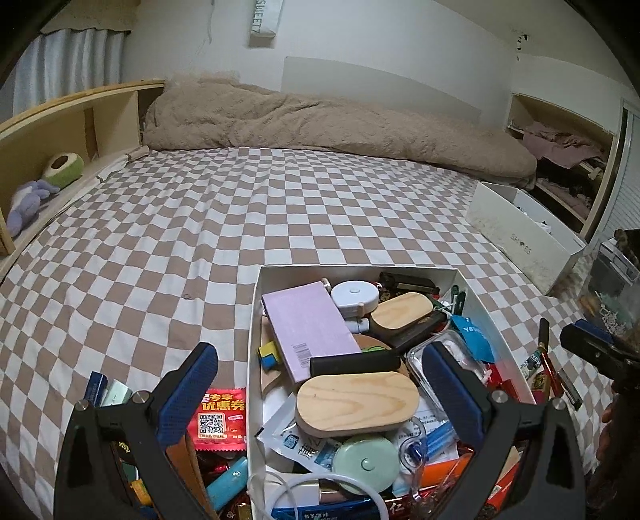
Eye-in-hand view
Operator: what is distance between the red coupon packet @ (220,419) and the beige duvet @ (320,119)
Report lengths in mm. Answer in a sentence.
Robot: distance from the red coupon packet @ (220,419) to the beige duvet @ (320,119) is roughly 968 mm
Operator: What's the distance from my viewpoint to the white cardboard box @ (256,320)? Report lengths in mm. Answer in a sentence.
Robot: In camera coordinates, the white cardboard box @ (256,320) has a depth of 221 mm.
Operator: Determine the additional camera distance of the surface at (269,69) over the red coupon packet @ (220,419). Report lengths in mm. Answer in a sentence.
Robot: The additional distance from the camera to the surface at (269,69), beyond the red coupon packet @ (220,419), is 657 mm.
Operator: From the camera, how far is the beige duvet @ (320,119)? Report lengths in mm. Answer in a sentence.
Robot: The camera is separated from the beige duvet @ (320,119) by 812 mm.
